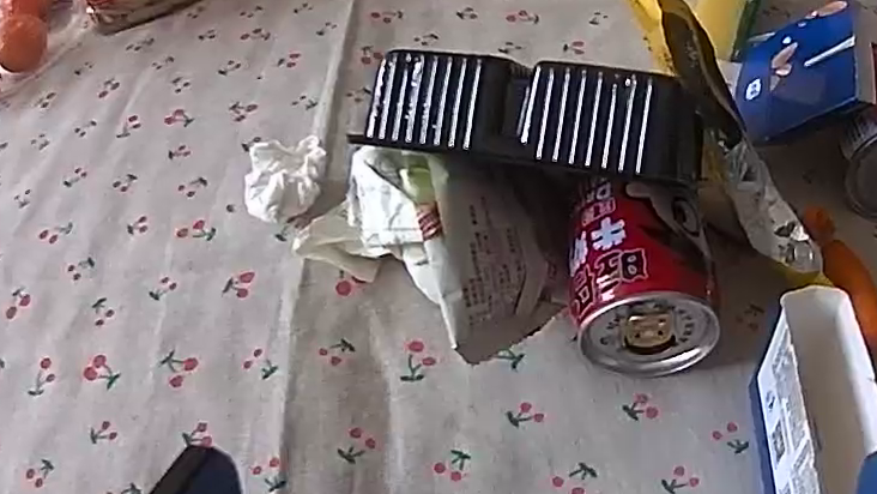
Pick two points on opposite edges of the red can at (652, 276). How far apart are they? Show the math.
Physical size ≈ 4.8 cm
Opposite edges: (569, 276), (713, 276)
Size in the image = 713 - 569 = 144 px
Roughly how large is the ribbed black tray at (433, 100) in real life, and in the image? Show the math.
Physical size ≈ 10.5 cm
Opposite edges: (372, 92), (698, 132)
Size in the image = √((698 - 372)² + (132 - 92)²) = 328 px
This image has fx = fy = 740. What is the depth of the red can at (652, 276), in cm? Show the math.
Distance from the camera = focal length · physical size / size in the image = 740 · 4.8 / 144 = 24.7 cm
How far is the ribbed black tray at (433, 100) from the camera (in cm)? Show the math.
Distance from the camera = focal length · physical size / size in the image = 740 · 10.5 / 328 = 23.7 cm
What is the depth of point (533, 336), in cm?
27.3
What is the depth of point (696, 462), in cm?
23.9
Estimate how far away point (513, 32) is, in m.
0.403
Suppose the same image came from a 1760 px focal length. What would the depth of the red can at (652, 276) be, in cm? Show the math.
Distance from the camera = focal length · physical size / size in the image = 1760 · 4.8 / 144 = 58.7 cm
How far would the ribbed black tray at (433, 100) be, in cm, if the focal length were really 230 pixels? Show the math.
Distance from the camera = focal length · physical size / size in the image = 230 · 10.5 / 328 = 7.4 cm
